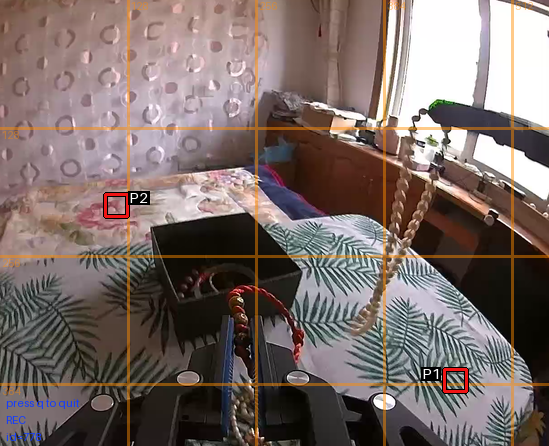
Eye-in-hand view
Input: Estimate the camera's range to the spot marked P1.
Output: 23.2 centimeters
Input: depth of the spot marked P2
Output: 104.0 centimeters
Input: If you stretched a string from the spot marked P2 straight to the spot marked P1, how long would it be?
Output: 121.9 centimeters
